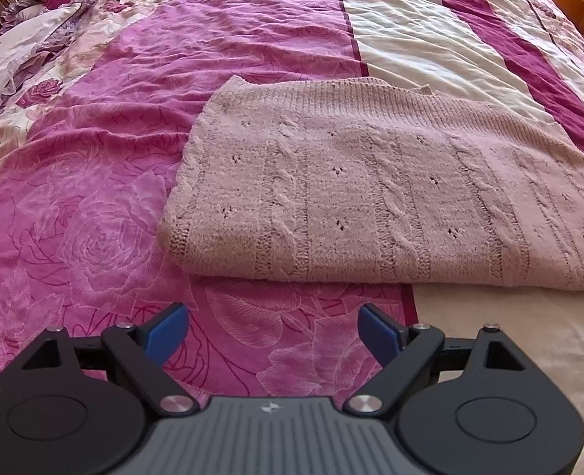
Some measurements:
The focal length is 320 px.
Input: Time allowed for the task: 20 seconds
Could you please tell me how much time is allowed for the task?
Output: 20 seconds
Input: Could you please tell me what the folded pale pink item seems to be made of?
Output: Knitted yarn
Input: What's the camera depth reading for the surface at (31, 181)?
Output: I'd estimate 262 mm.
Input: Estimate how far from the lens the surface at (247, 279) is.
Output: I'd say 198 mm.
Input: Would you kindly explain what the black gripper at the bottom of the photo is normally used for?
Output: It is normally used for grasping and holding objects.
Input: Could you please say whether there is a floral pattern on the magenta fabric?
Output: Yes, there is.
